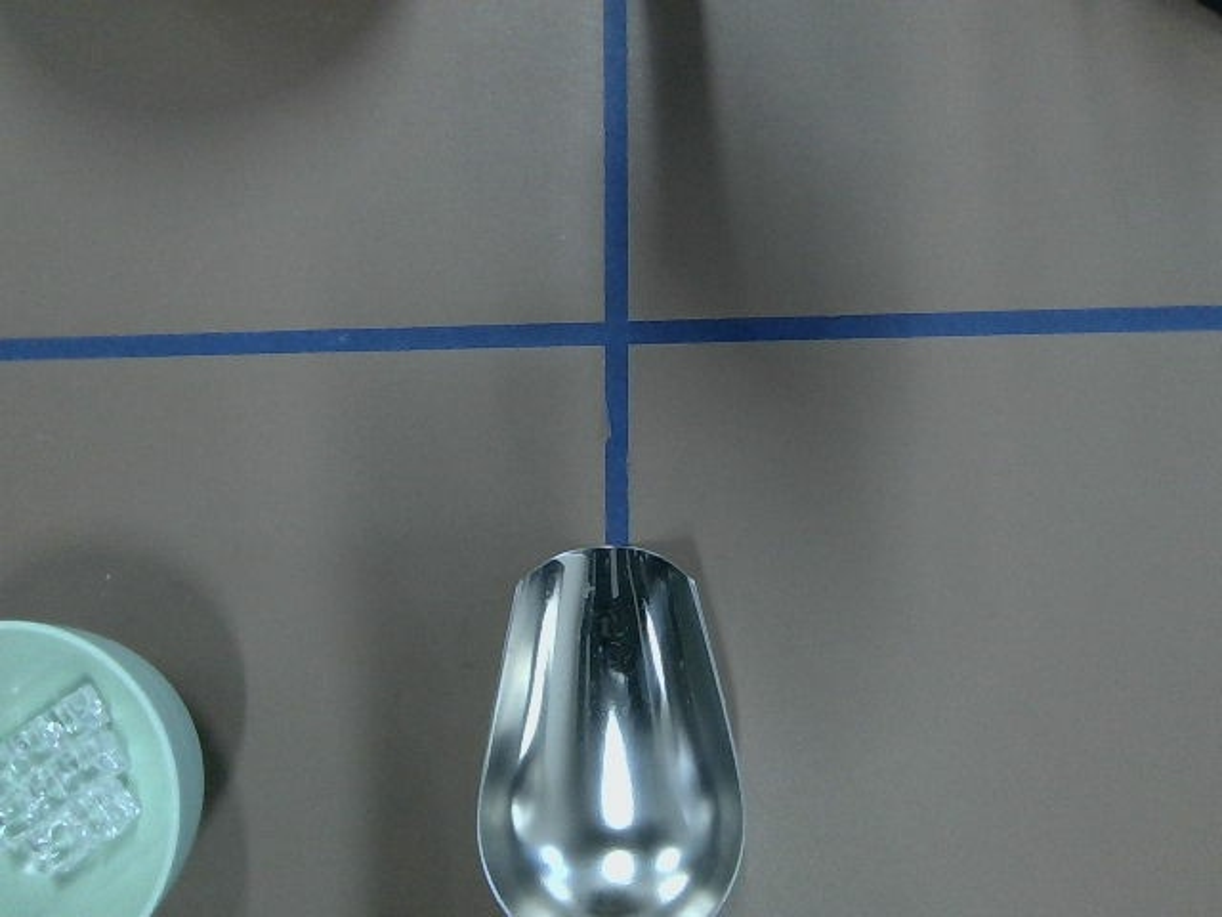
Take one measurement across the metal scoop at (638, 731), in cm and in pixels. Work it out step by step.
Physical size ≈ 9.3 cm
Endpoints: (489, 731), (730, 731)
Apparent size = 730 − 489 = 241 px
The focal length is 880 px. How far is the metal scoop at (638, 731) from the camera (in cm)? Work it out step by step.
Depth = focal length × physical size ÷ apparent size = 880 × 9.3 ÷ 241 = 34.0 cm
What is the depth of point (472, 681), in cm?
36.9
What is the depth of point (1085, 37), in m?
0.365
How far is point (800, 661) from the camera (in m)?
0.359
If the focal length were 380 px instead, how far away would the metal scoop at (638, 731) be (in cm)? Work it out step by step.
Depth = focal length × physical size ÷ apparent size = 380 × 9.3 ÷ 241 = 14.7 cm
